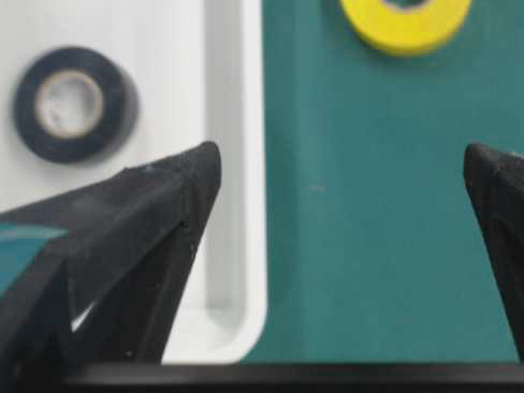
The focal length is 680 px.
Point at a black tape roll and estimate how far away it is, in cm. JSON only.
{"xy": [79, 64], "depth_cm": 38.4}
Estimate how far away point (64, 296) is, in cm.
9.0
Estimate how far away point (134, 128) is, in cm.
39.7
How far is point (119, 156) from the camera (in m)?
0.396
